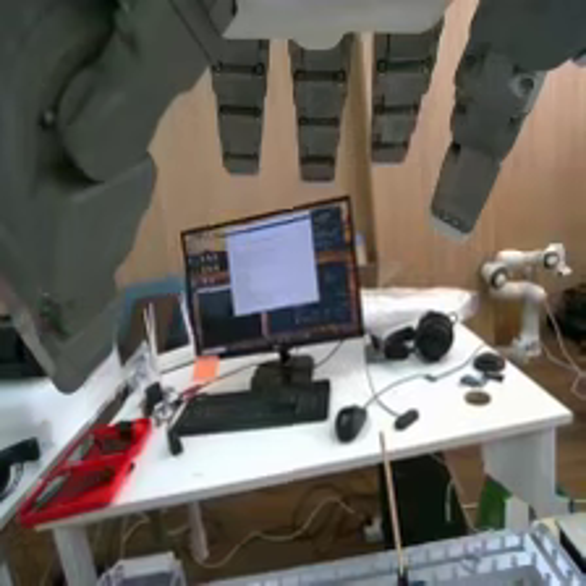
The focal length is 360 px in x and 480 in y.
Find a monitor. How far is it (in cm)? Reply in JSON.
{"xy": [273, 278], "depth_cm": 110.2}
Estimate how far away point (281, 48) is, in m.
2.458
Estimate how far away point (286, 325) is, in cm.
110.0
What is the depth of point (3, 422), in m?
1.011
